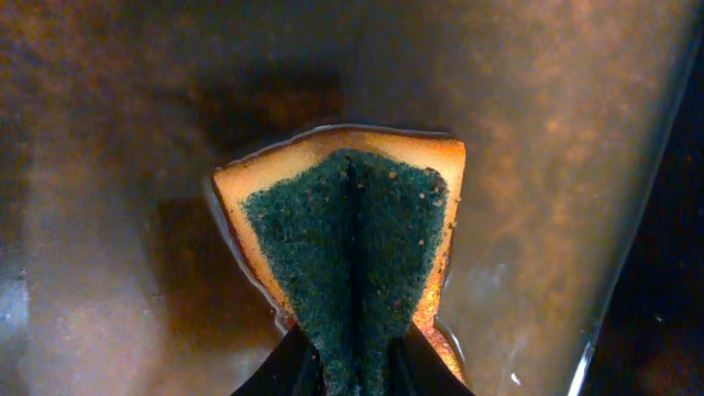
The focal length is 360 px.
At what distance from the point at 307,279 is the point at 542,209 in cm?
7.7

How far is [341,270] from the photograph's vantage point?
7.6 cm

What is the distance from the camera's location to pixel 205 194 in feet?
0.28

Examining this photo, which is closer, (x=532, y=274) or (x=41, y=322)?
(x=41, y=322)

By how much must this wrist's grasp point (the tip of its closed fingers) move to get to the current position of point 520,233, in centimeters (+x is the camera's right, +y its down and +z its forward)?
(5.1, -2.3, 1.3)

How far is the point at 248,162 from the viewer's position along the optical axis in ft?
0.27

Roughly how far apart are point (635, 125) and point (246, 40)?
113 millimetres

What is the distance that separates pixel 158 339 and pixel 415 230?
74 mm

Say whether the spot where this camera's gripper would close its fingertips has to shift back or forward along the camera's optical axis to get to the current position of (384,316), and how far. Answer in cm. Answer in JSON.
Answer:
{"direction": "back", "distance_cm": 2.3}

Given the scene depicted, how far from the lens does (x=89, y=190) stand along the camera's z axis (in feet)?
0.27

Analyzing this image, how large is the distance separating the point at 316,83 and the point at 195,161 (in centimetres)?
3.4

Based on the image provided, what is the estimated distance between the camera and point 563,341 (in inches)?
4.85

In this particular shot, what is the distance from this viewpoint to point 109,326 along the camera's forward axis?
0.09 meters

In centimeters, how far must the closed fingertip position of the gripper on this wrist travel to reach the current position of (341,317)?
2.3

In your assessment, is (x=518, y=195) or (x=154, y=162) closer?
(x=154, y=162)

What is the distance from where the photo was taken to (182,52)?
7.9 cm

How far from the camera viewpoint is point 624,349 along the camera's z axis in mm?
125

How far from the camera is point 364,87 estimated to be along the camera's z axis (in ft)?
0.29

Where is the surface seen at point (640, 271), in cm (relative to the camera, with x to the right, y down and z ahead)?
(9.6, 2.4, 11.8)

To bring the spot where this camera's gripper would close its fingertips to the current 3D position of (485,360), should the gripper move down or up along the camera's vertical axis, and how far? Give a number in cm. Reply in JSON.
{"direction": "down", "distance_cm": 2.0}

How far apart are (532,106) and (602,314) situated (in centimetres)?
8.0

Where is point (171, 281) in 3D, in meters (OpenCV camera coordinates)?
(-0.047, 0.021, 0.090)

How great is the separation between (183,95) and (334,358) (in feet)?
0.22

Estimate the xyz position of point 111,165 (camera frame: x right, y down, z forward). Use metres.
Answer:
(-0.056, -0.008, 0.081)

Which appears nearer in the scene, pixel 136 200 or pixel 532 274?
pixel 136 200
